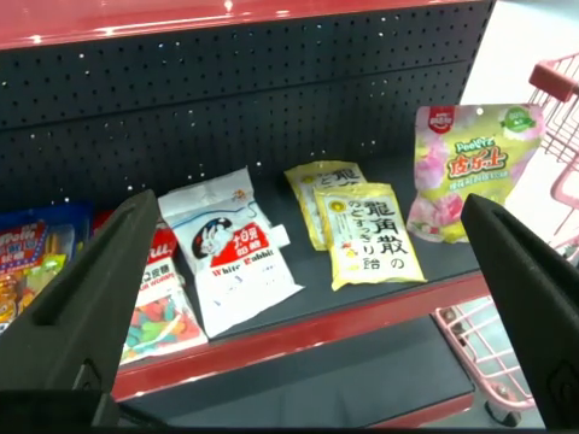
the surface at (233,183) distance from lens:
0.612 m.
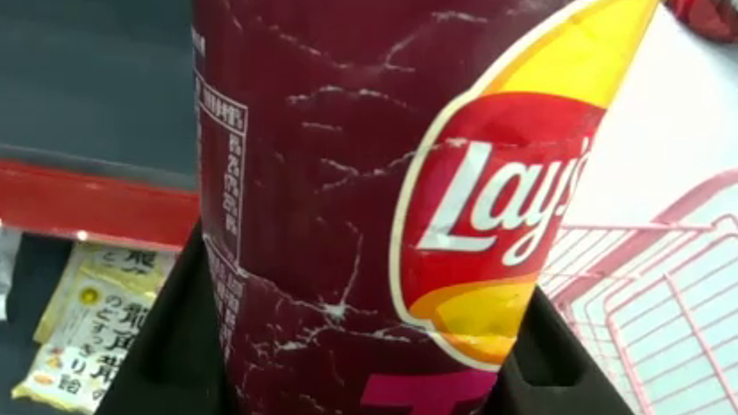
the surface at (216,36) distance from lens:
0.059 m.
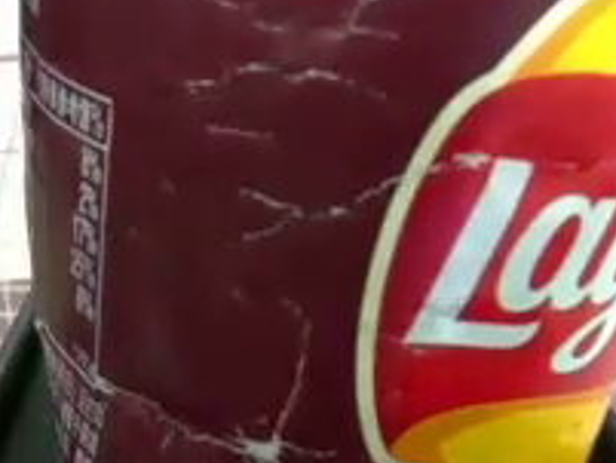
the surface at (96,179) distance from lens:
0.062 m.
